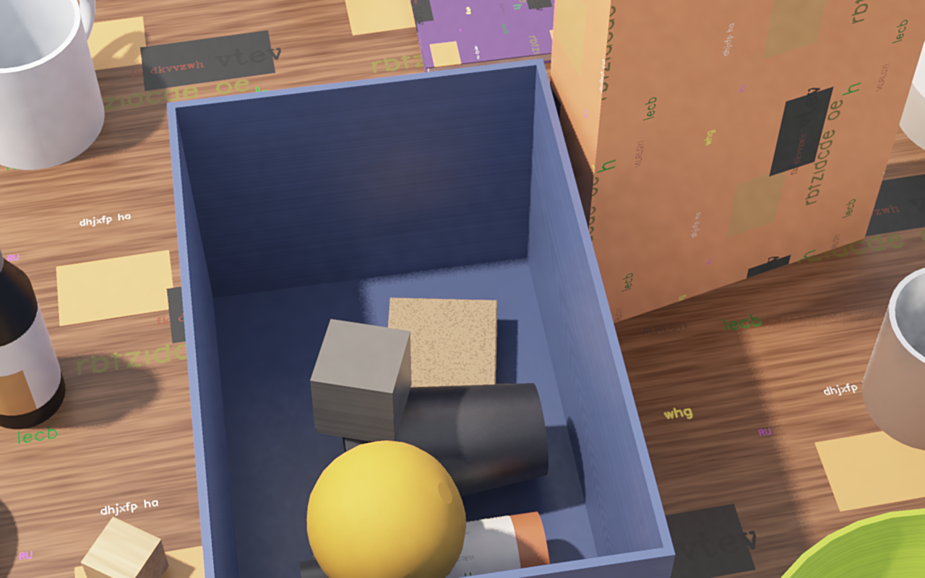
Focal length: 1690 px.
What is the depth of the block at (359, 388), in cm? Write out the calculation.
Physical size ≈ 5.8 cm
Edges: (352, 437), (369, 325)
Size in pixels = √((369 − 352)² + (437 − 325)²) = 113 px
Depth = focal length × physical size ÷ size in pixels = 1690 × 5.8 ÷ 113 = 86.7 cm
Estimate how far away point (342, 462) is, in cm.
78.1
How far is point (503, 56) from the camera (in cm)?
112.5
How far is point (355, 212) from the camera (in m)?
0.971
